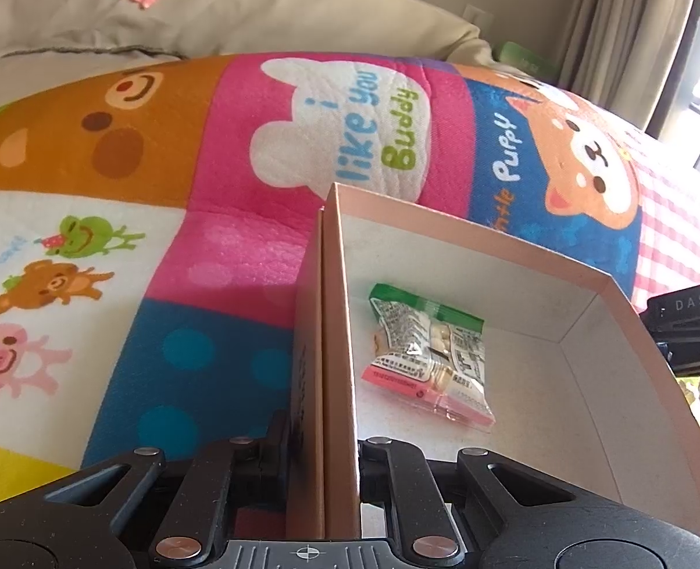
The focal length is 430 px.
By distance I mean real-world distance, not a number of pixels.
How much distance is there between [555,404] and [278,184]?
0.746 ft

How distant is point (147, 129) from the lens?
0.877ft

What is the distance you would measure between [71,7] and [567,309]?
1.09 meters

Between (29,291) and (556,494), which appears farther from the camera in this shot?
(29,291)

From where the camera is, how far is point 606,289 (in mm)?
242

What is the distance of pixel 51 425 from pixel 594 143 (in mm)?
473

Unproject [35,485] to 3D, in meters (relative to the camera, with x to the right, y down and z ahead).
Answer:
(-0.112, 0.071, 0.113)

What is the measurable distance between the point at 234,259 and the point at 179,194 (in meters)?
0.07

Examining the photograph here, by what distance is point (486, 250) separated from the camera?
236 mm

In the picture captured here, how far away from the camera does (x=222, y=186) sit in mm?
284

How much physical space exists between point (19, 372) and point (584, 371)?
30.9 centimetres

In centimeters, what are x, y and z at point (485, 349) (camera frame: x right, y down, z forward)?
(8.1, 3.7, 24.7)

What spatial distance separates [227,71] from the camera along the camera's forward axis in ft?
0.98

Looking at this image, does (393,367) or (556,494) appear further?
(393,367)

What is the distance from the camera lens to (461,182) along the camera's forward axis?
12.59 inches

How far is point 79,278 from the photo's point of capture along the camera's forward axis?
0.667 ft

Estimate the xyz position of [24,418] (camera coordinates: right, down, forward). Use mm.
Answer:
(-129, 52, 131)

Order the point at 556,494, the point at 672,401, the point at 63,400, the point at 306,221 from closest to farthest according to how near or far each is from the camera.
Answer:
the point at 556,494 → the point at 63,400 → the point at 672,401 → the point at 306,221

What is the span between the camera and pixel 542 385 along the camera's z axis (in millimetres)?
233

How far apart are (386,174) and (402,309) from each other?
0.401ft

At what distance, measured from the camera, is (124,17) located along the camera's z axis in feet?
2.39

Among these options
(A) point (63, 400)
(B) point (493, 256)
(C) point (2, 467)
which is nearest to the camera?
(C) point (2, 467)

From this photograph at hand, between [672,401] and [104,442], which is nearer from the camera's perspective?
[104,442]
